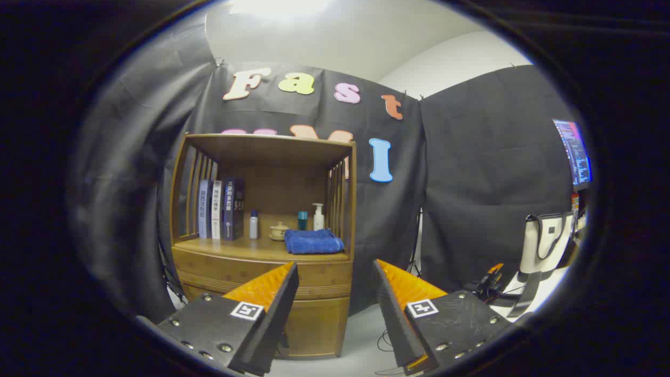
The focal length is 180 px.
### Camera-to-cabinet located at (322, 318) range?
40.0 cm

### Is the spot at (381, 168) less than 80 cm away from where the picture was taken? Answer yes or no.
no

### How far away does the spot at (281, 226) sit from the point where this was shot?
66.5 cm

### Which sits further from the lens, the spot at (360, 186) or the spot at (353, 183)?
the spot at (360, 186)

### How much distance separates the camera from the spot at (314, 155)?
63.6 cm

